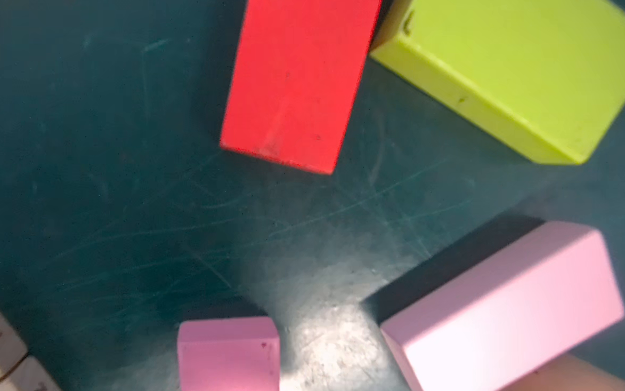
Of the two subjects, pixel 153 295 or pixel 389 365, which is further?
pixel 389 365

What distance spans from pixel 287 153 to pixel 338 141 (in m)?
0.013

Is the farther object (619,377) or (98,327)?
(619,377)

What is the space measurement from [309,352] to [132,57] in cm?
9.8

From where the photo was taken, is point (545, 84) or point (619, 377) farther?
point (619, 377)

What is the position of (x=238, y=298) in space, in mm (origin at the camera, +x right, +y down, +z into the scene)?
(-23, 30, 107)

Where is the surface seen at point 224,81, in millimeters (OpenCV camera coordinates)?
(-25, -29, 100)

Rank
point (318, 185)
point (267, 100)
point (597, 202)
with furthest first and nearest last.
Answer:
point (597, 202) → point (318, 185) → point (267, 100)

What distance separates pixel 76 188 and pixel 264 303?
0.212 ft

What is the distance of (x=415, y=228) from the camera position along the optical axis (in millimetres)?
120

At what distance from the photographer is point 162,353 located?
0.334 ft

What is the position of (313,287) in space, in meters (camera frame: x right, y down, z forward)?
(0.000, 0.027, 0.113)

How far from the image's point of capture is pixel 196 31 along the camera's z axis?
97mm

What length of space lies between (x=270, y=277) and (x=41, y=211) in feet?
0.230

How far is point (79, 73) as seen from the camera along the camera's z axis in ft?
0.293

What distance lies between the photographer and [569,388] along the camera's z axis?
0.400ft

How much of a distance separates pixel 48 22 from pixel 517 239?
0.148 meters

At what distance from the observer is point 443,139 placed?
0.390 feet

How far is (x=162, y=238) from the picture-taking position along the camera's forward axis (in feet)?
0.324

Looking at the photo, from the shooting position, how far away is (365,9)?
0.094m

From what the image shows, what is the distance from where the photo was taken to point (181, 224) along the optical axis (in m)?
0.100

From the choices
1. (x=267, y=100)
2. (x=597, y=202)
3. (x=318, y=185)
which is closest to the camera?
(x=267, y=100)

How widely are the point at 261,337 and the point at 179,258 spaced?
3.3 cm
